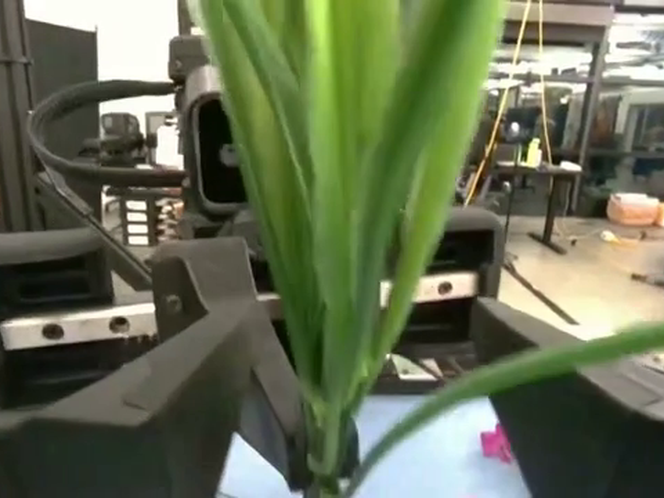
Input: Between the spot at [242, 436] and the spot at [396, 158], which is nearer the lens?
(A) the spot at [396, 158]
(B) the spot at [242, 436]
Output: A
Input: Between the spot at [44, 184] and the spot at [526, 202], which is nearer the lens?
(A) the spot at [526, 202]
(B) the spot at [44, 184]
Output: B
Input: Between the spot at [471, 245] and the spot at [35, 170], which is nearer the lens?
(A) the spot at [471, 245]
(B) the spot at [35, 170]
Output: A
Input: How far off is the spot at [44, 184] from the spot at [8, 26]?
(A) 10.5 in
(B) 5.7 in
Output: B
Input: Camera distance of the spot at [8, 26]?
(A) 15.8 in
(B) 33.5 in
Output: A
